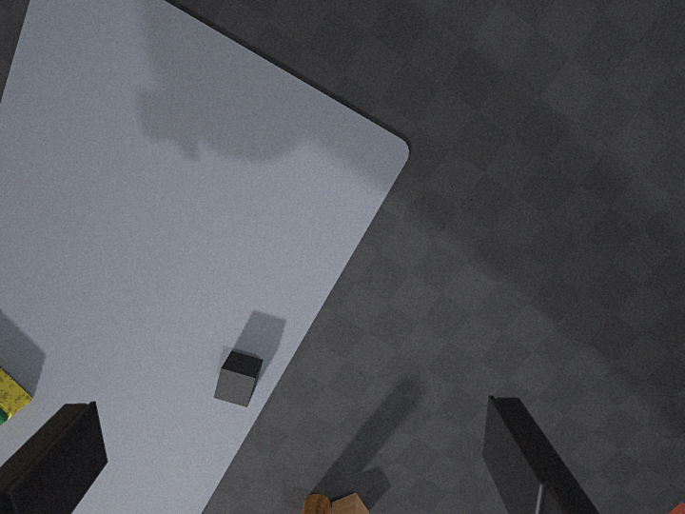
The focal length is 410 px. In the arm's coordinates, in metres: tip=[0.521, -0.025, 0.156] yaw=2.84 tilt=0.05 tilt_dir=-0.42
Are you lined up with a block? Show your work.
Block: at (238, 379)
Spot straight below the gripper: (338, 236)
Gap right in the image: about -0.069 m
Gap up in the image: about -0.096 m
Image right, in the arm's axes = (cos(yaw), sin(yaw)) = (cos(2.84), sin(2.84)) = (-0.955, 0.297)
Image up, in the arm's axes = (-sin(yaw), cos(yaw)) = (-0.297, -0.955)
Move = gap right * image right + gap up * image up = -0.069 * (-0.955, 0.297) + (-0.096) * (-0.297, -0.955) = (0.094, 0.071) m
Goal = tip + move = (0.521, -0.025) + (0.094, 0.071) = (0.615, 0.046) m
Length of the move = sqrt(0.094^2 + 0.071^2) = 0.118 m
Lined up (within 0.02 m)? 0.118 >= 0.02, so no
